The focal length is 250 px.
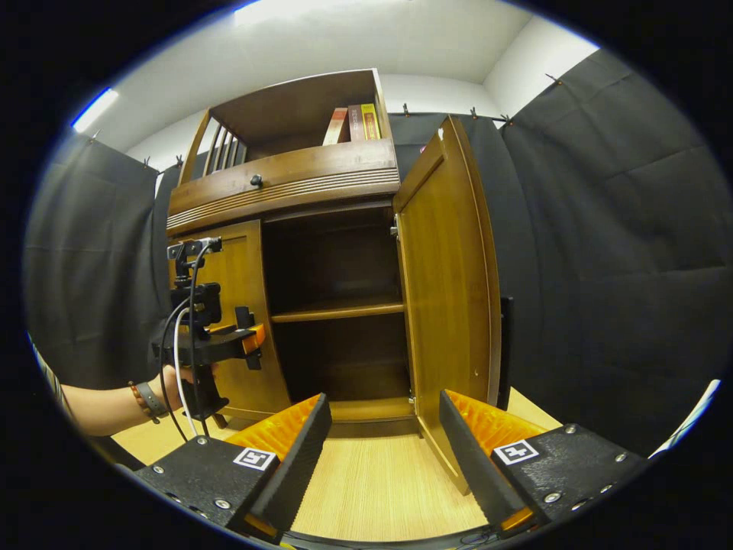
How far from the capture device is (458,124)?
0.16 meters

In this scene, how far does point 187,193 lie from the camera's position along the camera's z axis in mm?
488

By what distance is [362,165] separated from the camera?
0.47 meters

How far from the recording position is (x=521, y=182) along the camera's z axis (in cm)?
97.8

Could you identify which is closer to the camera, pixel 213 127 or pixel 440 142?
pixel 440 142

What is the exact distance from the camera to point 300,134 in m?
0.92

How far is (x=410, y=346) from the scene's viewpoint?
462mm

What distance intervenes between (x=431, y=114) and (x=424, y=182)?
1.23m

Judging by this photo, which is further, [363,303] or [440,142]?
[363,303]

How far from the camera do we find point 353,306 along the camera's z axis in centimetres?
52.0

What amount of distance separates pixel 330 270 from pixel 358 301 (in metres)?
0.33

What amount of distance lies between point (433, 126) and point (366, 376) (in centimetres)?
135.9

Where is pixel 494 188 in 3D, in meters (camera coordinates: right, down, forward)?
(0.603, -0.473, 0.983)

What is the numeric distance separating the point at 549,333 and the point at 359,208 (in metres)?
1.09

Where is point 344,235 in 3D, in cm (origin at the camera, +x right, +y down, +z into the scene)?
(-8.2, -16.7, 90.1)

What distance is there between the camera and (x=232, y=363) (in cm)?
48.5

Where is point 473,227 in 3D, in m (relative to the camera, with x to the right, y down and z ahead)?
(0.080, -0.041, 0.168)

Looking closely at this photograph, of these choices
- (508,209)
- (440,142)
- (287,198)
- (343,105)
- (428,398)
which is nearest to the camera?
(440,142)

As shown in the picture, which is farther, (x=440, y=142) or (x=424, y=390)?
(x=424, y=390)

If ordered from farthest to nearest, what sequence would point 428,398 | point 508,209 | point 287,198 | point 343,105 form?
point 508,209
point 343,105
point 287,198
point 428,398

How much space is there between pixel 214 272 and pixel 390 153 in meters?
0.50

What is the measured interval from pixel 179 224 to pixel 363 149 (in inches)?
19.76

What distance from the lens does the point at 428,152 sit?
231 mm
